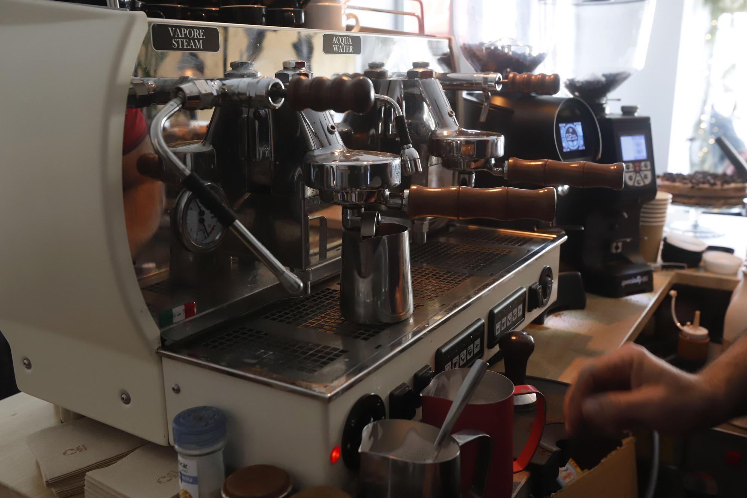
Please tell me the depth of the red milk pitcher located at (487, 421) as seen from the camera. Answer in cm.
The red milk pitcher located at (487, 421) lies at roughly 103.8 centimeters from the camera.
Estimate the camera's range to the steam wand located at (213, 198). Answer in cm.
The camera is separated from the steam wand located at (213, 198) by 97.7 centimeters.
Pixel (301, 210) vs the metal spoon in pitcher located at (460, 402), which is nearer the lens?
Looking at pixel (301, 210) and the metal spoon in pitcher located at (460, 402), the camera sits closer to the metal spoon in pitcher located at (460, 402).
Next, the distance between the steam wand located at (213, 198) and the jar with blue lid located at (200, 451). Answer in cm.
The jar with blue lid located at (200, 451) lies at a distance from the steam wand located at (213, 198) of about 24.2 centimeters.
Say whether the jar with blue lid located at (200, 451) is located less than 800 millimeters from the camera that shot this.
no
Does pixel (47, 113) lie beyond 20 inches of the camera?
yes
